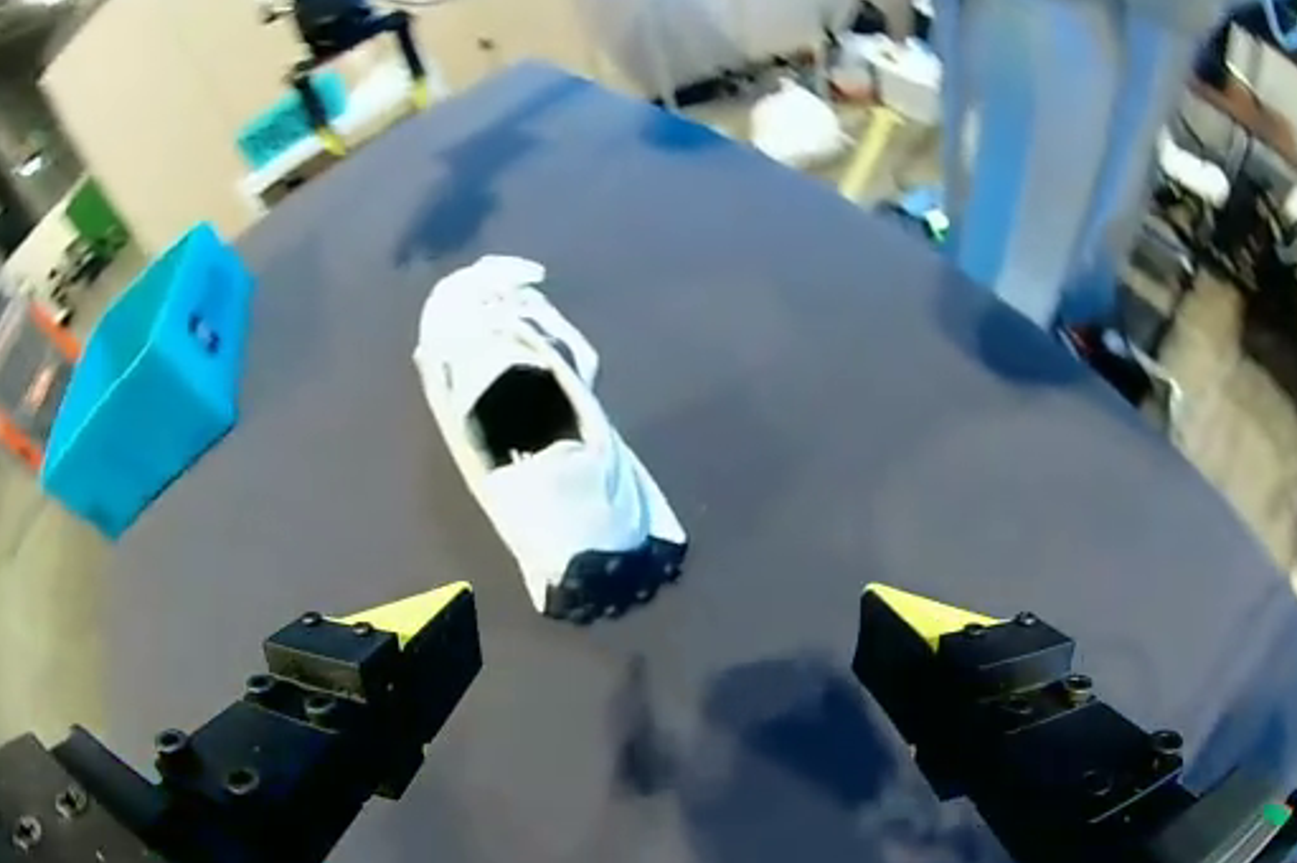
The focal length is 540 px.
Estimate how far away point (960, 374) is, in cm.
32.4
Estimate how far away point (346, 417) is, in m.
0.410
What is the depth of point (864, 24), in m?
2.088
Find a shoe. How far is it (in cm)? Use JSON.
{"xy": [569, 498], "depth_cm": 20.6}
